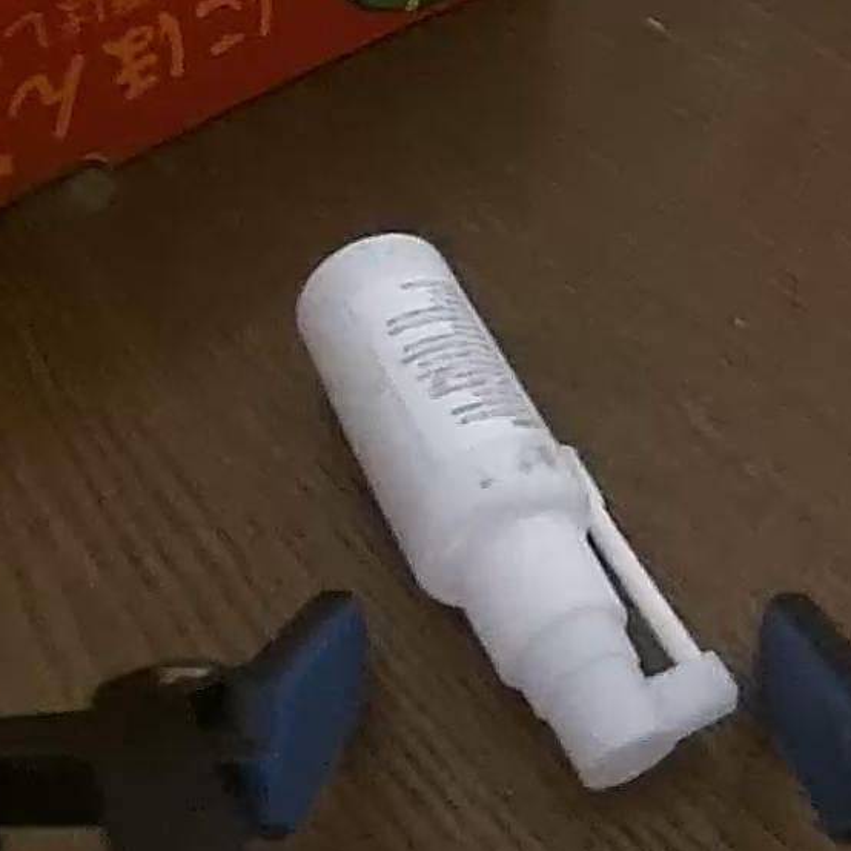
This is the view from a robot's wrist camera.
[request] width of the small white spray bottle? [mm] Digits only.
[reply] 29
